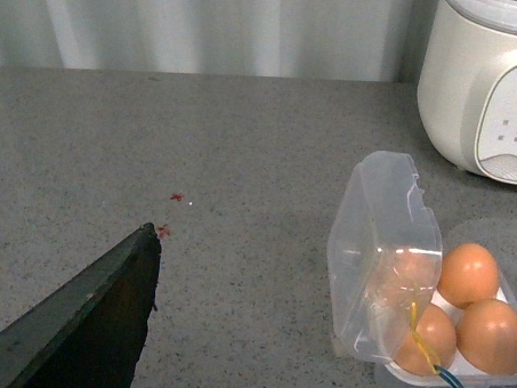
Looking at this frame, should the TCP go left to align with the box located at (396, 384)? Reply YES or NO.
NO

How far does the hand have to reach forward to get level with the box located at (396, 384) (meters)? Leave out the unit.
0.080

